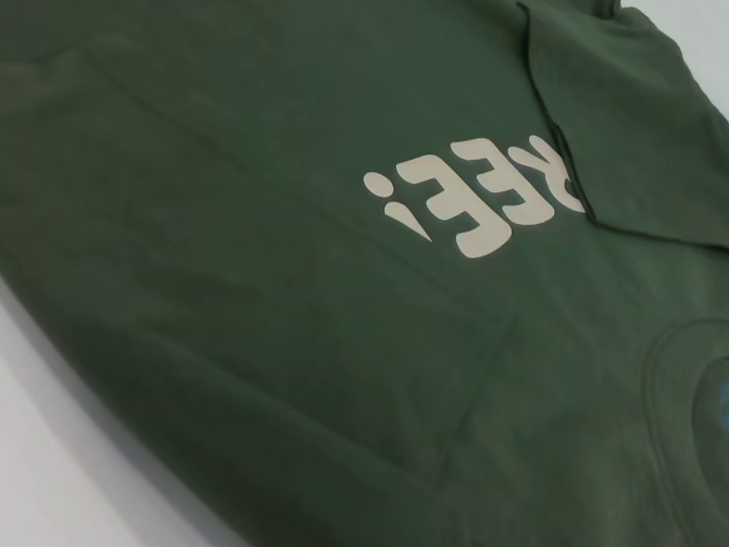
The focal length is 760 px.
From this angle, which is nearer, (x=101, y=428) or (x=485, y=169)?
(x=101, y=428)

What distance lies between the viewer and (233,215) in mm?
262

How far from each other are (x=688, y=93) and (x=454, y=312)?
0.910ft

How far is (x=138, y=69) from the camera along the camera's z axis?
28.6cm

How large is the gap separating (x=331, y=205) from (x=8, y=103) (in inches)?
4.42

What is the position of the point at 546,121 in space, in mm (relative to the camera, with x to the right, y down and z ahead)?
(97, -81, 408)

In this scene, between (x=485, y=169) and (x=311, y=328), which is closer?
(x=311, y=328)

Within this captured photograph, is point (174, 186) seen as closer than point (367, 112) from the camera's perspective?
Yes

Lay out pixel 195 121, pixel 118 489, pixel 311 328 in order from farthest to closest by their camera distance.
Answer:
pixel 195 121 → pixel 311 328 → pixel 118 489

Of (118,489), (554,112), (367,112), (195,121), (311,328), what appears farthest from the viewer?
(554,112)

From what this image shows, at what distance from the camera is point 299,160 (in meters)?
0.30

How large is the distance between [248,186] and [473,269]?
0.09 m

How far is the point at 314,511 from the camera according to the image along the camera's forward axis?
8.19 inches

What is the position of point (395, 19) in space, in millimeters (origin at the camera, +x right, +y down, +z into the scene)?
(16, -133, 401)

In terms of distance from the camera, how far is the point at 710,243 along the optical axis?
0.40 m

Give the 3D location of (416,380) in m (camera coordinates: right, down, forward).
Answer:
(0.017, 0.035, 0.253)

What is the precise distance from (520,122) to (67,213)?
0.794 ft

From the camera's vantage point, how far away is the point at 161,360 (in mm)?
216

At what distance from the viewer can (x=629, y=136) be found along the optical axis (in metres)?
0.44

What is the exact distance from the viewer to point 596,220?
36.7 centimetres

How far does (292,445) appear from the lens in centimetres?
21.7

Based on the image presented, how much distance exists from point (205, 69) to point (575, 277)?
176 mm

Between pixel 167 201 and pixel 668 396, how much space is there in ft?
0.68
